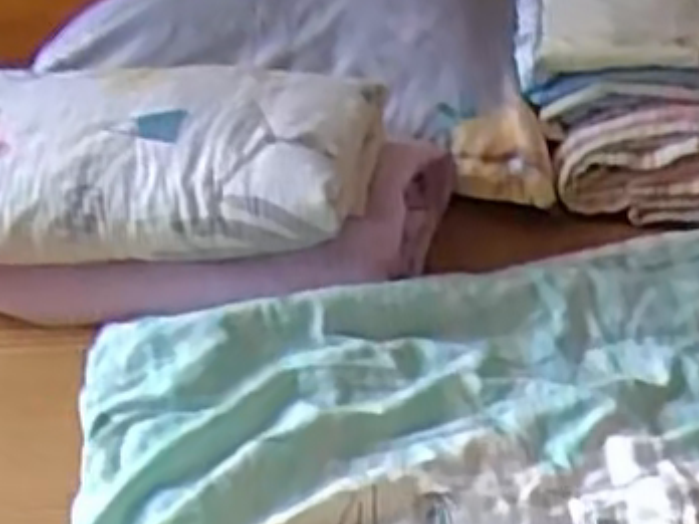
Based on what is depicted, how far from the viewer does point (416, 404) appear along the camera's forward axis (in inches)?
40.31

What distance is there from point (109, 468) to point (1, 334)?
31.5cm

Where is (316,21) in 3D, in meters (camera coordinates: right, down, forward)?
(-0.036, -0.262, 1.407)

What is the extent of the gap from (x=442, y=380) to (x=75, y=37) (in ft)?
2.199

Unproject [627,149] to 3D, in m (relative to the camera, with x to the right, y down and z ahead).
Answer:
(0.277, -0.112, 1.270)

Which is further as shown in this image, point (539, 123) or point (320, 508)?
point (539, 123)

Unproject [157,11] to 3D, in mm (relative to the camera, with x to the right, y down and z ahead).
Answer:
(-217, -285, 1483)

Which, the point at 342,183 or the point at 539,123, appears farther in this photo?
the point at 539,123

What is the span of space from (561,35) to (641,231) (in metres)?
0.219

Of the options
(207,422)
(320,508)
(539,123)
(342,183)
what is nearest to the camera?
(320,508)

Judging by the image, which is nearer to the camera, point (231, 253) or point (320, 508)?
point (320, 508)

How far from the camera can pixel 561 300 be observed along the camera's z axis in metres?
1.129

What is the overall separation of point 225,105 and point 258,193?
0.119 m

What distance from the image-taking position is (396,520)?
36.53 inches

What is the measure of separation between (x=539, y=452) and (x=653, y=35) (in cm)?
50.9

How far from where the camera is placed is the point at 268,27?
142.8 cm

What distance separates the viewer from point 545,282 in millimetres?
1137

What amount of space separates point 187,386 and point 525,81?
0.486 metres

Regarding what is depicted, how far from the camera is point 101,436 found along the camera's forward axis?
1039mm

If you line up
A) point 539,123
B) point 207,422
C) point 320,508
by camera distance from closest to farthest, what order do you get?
point 320,508, point 207,422, point 539,123

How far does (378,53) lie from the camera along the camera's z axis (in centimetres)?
136.9

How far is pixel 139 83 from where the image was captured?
1255 millimetres

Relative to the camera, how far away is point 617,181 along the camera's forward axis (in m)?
1.276
